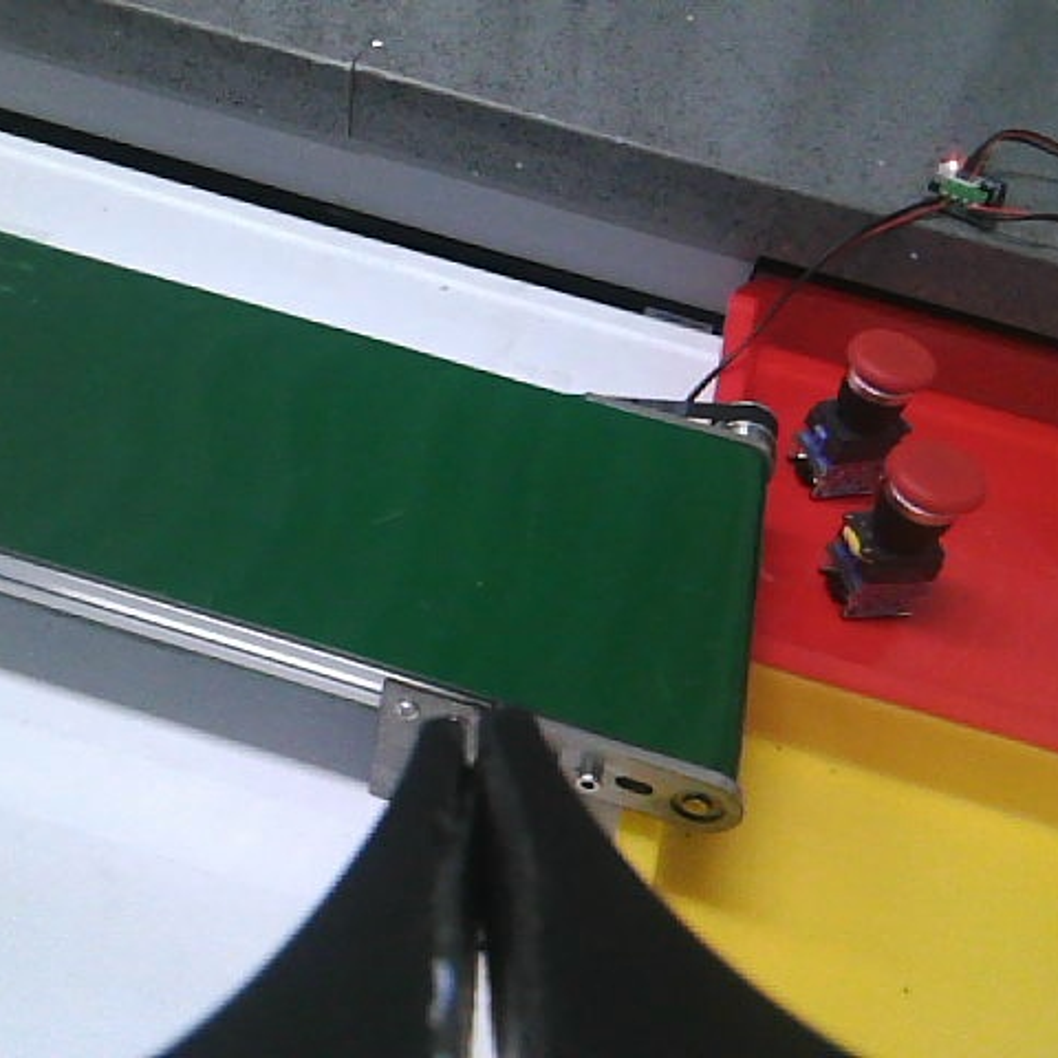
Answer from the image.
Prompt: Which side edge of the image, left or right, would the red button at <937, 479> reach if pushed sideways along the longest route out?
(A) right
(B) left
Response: B

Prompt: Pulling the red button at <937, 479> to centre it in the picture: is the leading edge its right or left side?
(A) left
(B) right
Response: A

